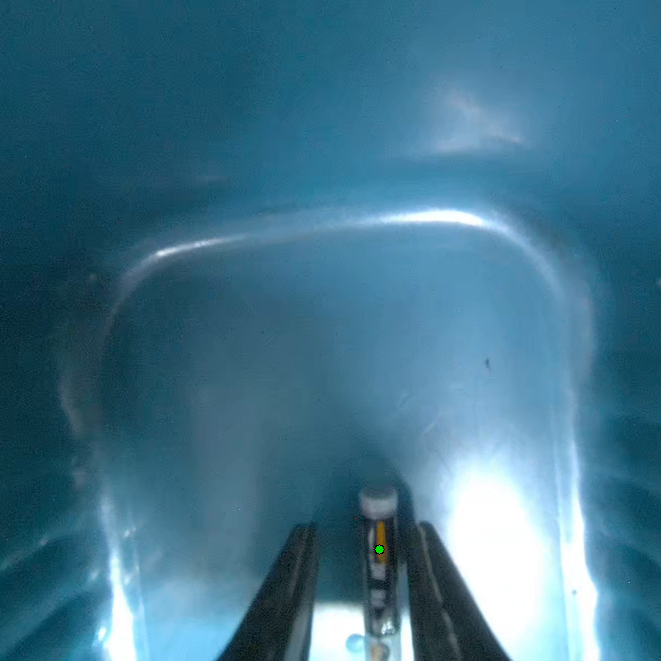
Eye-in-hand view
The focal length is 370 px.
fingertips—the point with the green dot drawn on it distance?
0.003 meters.
